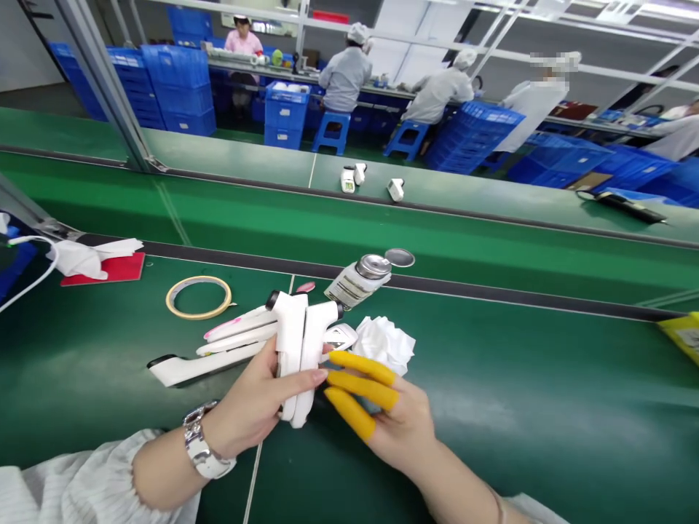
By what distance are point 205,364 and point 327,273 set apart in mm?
239

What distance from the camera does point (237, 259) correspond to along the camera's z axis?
0.361 m

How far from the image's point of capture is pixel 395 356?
13.04 inches

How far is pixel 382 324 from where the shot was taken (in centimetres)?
36.2

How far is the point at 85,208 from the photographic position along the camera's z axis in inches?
18.54

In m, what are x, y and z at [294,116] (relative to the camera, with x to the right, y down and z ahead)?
(-0.542, -1.876, 2.157)

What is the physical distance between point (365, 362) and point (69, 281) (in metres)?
0.428

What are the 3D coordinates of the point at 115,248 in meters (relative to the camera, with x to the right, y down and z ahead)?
(-0.383, -0.032, 0.296)

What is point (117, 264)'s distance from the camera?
0.928ft

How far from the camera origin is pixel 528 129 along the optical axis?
9.661ft

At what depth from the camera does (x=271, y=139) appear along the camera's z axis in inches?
93.06

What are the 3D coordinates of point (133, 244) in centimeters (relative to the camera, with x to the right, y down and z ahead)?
(-36.5, -4.1, 31.3)

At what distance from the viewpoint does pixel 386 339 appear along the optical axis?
0.324m

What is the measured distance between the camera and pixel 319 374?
0.659 ft
